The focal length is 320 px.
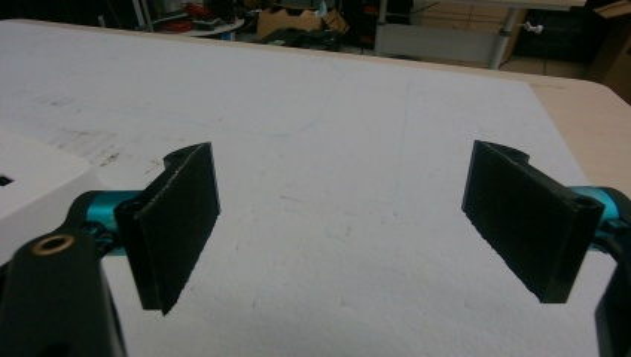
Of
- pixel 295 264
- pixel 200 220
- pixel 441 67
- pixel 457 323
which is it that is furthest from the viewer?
pixel 441 67

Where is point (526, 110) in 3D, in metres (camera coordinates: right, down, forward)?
(0.193, -0.062, 0.294)

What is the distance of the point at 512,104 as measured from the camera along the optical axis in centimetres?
30.5

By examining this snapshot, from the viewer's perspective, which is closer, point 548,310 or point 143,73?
point 548,310

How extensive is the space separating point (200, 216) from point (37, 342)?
5.0 centimetres

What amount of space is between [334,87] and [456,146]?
0.460 feet

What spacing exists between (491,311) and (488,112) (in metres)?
0.209

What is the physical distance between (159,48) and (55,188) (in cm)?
33.7

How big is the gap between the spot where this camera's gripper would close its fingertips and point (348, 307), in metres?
0.055

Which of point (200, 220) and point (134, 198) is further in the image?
point (200, 220)

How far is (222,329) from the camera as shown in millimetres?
129

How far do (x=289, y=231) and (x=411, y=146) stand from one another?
12.1 centimetres

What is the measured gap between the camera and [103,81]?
331mm

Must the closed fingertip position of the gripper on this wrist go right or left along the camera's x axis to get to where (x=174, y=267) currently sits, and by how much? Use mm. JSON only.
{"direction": "left", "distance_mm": 43}

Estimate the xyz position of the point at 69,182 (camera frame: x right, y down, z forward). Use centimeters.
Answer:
(-11.7, 0.2, 15.3)

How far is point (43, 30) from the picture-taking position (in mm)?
486

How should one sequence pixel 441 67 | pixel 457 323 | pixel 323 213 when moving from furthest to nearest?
pixel 441 67 → pixel 323 213 → pixel 457 323

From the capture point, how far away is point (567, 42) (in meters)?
2.013

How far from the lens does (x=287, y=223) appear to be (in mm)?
176

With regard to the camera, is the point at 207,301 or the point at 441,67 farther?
the point at 441,67

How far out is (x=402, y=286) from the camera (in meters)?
0.147

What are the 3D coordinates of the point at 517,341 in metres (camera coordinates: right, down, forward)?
(0.080, 0.065, 0.128)

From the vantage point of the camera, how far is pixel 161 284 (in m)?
0.072

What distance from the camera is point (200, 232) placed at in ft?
0.305

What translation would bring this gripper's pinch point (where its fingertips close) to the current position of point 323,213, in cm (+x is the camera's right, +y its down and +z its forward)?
(-0.4, 1.3, 7.0)

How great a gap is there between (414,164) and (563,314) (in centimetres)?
11.6

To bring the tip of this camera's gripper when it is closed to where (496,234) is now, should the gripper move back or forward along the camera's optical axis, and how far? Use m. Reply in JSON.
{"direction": "back", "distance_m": 0.019}
